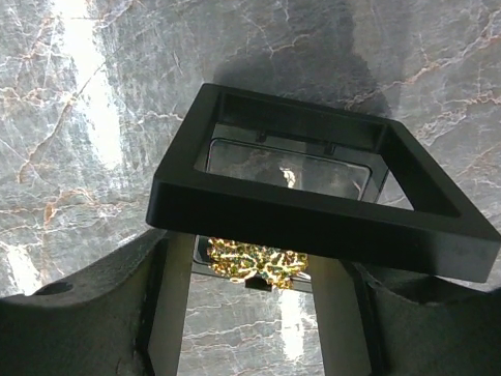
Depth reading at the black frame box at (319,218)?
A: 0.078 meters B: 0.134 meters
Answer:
A: 0.078 meters
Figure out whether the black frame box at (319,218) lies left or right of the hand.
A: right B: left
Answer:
A: right
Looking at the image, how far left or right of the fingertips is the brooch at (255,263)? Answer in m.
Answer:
0.002 meters to the right
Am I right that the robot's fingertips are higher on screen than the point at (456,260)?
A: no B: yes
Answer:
B: yes
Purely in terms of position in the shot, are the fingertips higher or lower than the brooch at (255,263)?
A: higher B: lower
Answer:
A: higher
